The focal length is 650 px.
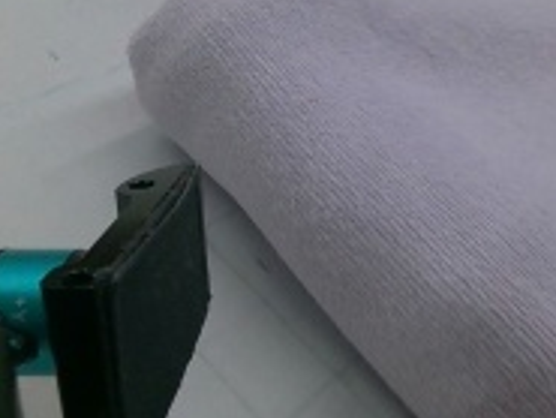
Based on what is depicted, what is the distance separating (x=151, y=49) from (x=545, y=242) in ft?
0.33

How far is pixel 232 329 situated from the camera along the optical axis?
14.8 centimetres

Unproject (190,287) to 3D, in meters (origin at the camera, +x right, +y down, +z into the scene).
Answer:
(-0.012, 0.011, 0.093)

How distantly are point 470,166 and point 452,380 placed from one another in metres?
0.04

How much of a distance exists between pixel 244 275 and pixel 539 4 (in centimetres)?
12.7

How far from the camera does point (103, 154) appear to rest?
17.1cm

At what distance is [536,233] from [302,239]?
48 millimetres

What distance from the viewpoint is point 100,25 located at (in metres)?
0.20

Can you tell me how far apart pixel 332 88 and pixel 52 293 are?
87 mm

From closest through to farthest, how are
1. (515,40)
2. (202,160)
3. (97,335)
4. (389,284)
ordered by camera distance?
1. (97,335)
2. (389,284)
3. (202,160)
4. (515,40)

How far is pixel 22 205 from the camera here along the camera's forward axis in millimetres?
157

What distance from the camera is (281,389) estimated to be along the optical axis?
0.14m

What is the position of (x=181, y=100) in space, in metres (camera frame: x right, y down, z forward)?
(-0.022, -0.025, 0.153)

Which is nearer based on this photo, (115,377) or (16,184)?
(115,377)

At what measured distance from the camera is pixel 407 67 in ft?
0.51

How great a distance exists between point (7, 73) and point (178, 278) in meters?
0.12

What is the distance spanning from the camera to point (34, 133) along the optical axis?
172mm

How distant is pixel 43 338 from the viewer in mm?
78

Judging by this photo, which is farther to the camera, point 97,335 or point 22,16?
point 22,16

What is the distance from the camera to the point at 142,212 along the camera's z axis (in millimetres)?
88

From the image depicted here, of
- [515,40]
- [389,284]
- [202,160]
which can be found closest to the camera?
[389,284]

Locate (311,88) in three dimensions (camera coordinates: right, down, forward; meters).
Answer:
(0.007, -0.026, 0.142)
